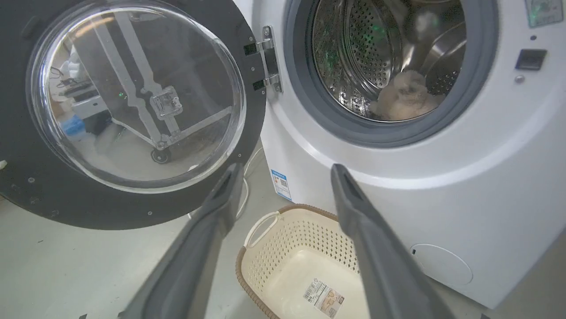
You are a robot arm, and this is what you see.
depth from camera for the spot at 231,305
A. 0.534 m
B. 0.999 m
A
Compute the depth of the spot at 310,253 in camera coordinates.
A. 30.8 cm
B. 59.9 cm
B
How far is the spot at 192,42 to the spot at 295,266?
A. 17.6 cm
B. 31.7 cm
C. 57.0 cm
C
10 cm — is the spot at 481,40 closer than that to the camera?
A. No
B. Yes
A
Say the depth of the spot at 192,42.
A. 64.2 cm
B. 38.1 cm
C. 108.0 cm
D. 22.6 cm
B
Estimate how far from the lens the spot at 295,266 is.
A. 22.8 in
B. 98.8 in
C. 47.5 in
A
